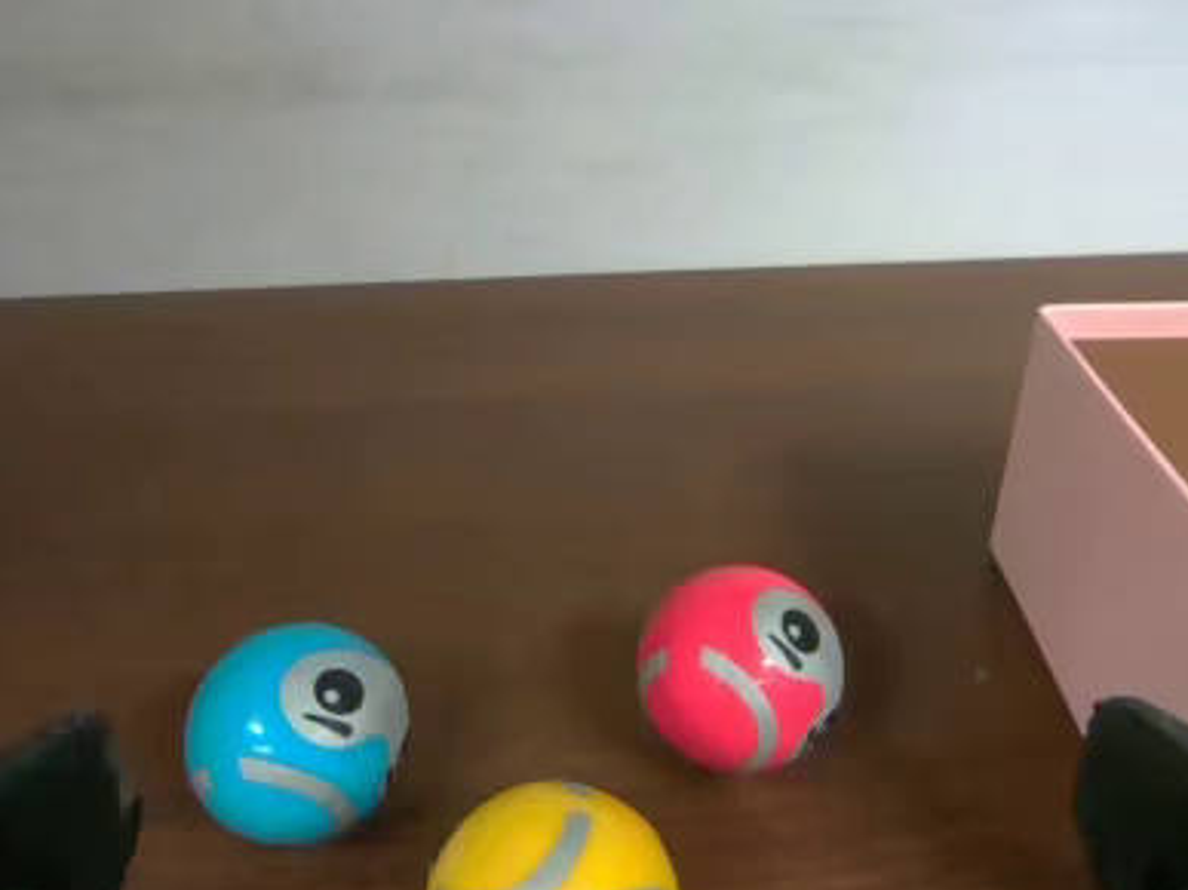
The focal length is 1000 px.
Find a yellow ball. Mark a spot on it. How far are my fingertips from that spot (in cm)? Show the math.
Where the fingertips would meet: pixel (604, 756), depth ≈ 9.5 cm
Yellow ball: pixel (554, 882), depth ≈ 20.8 cm
Forward = object depth - fingertip depth = 20.8 - 9.5 = 11.3 cm
Right of the fingertips ≈ -1.2 cm
Down from the fingertips ≈ 6.7 cm
Total distance = sqrt(forward^2 + right^2 + down^2) = sqrt(11.3^2 + (-1.2)^2 + 6.7^2) = 13.2 cm
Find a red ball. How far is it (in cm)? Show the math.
Pixel: (744, 646)
Edges: (640, 670), (842, 670)
Apparent span = 842 - 640 = 202 px
Physical span ≈ 5.6 cm
Depth = focal length * physical span / apparent span = 1000 * 5.6 / 202 = 27.7 cm
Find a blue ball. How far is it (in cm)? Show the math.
Pixel: (299, 698)
Edges: (185, 733), (403, 733)
Apparent span = 403 - 185 = 218 px
Physical span ≈ 5.5 cm
Depth = focal length * physical span / apparent span = 1000 * 5.5 / 218 = 25.2 cm
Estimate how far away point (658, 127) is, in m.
0.580
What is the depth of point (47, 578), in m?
0.388
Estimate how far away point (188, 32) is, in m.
0.548
